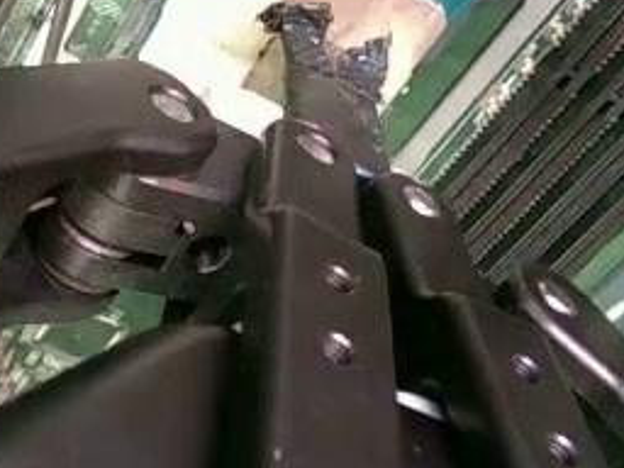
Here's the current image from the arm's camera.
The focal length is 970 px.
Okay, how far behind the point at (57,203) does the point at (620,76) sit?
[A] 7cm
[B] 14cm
[A] 7cm
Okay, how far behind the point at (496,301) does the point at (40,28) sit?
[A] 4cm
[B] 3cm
[A] 4cm
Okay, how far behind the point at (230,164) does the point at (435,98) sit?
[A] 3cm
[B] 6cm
[B] 6cm
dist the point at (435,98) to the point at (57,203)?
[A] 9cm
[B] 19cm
[A] 9cm
